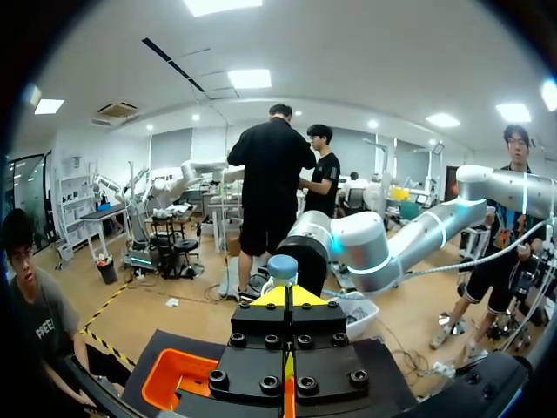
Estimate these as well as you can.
Of pixel (249, 259) and pixel (438, 185), the camera is closer to pixel (249, 259).
Pixel (320, 109) lies at roughly 3.27m from the camera.
As the crow flies, pixel (217, 217) to pixel (320, 109) is 2.88m.
Measured point to point, pixel (416, 209) and pixel (370, 146) are 3.63m apart.
